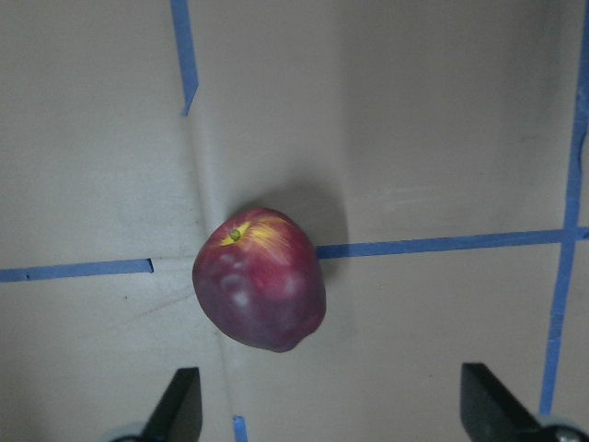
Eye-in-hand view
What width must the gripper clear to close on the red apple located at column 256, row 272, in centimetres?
The physical width of the red apple located at column 256, row 272 comes out to 8.2 cm.
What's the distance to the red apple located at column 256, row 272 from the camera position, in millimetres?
The depth of the red apple located at column 256, row 272 is 233 mm.
